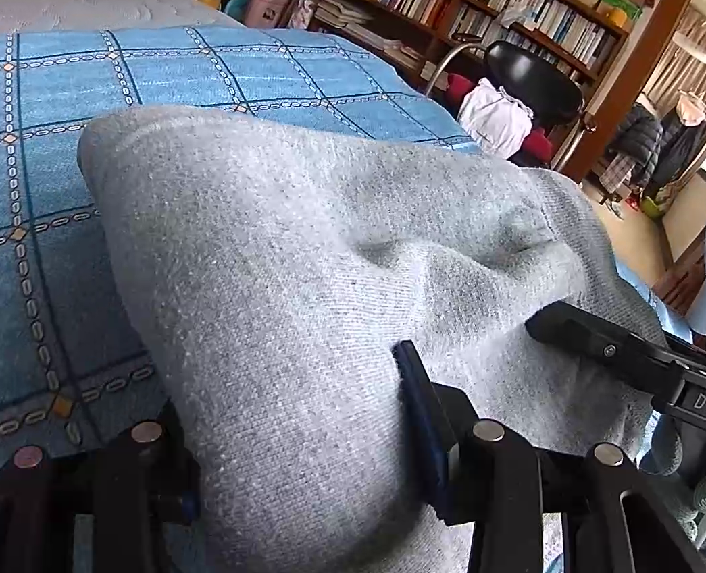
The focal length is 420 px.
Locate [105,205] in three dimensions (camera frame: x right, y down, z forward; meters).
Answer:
(-0.079, -0.025, 0.114)

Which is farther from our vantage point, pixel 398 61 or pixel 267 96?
pixel 398 61

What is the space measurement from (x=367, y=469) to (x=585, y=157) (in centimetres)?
224.8

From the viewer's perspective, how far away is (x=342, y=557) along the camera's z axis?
74 millimetres

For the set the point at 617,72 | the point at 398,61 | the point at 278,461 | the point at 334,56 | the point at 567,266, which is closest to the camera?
the point at 278,461

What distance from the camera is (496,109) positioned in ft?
3.946

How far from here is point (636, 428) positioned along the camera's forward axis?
162 mm

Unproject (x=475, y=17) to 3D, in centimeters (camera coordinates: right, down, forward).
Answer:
(64.8, -131.8, 169.6)

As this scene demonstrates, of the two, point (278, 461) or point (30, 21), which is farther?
point (30, 21)

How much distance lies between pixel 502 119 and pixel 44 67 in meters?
1.244

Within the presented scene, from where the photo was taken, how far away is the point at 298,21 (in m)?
2.145

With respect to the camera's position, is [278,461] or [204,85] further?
[204,85]

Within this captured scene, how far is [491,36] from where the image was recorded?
5.452 ft

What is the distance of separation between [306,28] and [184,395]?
105.10 inches

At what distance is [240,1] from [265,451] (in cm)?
324.9

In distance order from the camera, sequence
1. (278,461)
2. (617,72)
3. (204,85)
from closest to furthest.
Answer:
1. (278,461)
2. (204,85)
3. (617,72)

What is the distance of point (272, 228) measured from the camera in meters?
0.108

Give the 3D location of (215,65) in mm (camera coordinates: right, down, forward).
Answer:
(-170, -277, 450)

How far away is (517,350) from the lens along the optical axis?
0.527ft

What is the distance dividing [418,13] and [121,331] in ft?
7.449

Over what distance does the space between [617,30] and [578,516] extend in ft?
6.678

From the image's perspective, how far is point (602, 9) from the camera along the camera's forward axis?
131.7cm

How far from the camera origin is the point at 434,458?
8.2 centimetres
